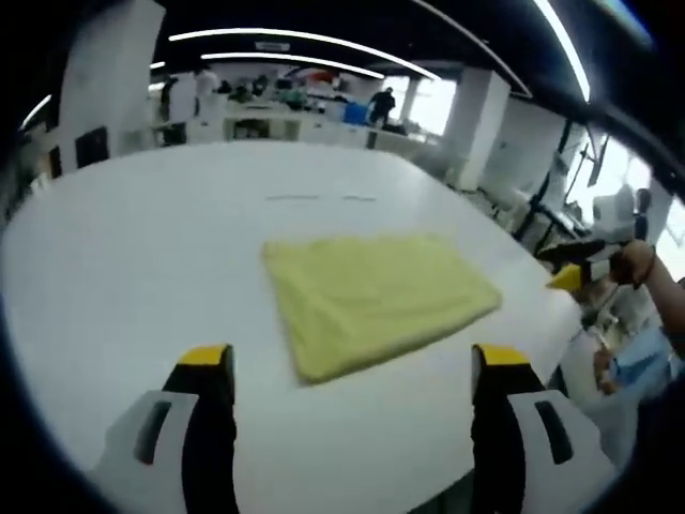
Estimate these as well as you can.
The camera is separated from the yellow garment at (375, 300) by 29.8 centimeters.
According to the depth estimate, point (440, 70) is 384.9 centimeters from the camera.
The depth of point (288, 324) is 24.0 centimeters.
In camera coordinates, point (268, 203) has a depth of 44.5 centimeters.
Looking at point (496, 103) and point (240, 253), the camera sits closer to point (240, 253).
